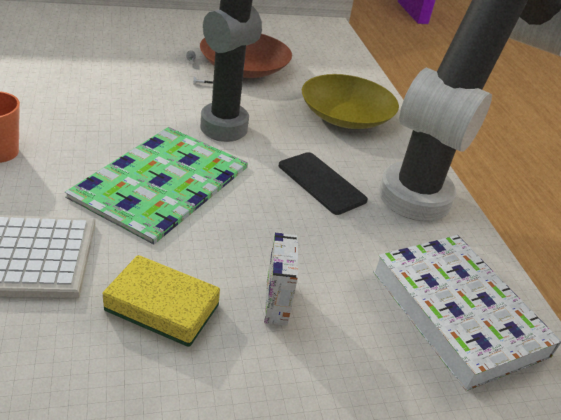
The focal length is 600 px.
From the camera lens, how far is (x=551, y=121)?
257.4 cm

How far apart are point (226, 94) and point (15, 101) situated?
1.016 feet

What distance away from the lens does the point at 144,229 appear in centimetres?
78.8

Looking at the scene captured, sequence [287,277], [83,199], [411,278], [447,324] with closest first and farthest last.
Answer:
[287,277] < [447,324] < [411,278] < [83,199]

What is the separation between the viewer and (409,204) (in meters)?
0.878

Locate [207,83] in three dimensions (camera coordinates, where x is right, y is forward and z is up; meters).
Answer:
(-0.139, 1.140, 0.240)

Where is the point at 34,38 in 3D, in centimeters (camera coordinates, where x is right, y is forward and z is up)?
(-48.8, 119.1, 34.2)

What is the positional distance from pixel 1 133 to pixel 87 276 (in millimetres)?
268

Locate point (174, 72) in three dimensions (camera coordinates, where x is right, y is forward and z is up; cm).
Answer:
(-20.5, 115.7, 26.6)

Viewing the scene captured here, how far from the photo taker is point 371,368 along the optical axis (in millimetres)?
674

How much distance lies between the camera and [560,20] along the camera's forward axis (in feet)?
2.836

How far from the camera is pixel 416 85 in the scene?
2.670ft

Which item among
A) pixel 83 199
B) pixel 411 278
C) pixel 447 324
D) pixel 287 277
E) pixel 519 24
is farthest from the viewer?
pixel 519 24

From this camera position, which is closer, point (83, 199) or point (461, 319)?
point (461, 319)

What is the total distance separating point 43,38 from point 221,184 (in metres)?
0.578

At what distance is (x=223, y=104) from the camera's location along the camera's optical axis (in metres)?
0.964

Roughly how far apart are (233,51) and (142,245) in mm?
332

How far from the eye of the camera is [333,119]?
3.379 feet

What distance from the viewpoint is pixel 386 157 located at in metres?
1.022

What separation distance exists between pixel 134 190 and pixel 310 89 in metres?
0.429

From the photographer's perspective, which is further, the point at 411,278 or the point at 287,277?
the point at 411,278

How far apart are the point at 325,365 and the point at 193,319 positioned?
15.6 cm

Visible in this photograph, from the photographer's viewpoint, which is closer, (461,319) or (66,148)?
(461,319)
